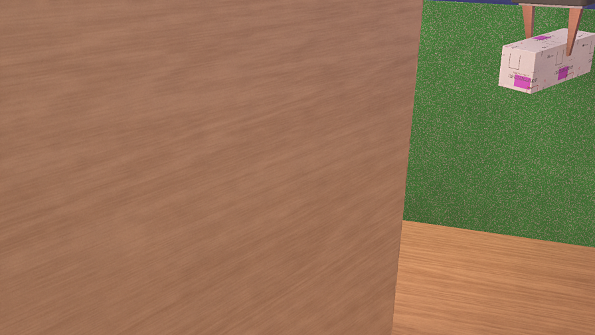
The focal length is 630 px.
1. Camera distance of the box seen at <545, 60>, in metres? Tell me briefly.
Maybe 1.137 meters.
2. Tell me the distance between the spot at <358, 322> and the box seen at <545, 60>. Measure in metres. Tell me briefly.
Approximately 0.700 meters.
3. I need to know: is the spot at <358, 322> over 0.3 meters from the camera? Reply YES or NO.
YES
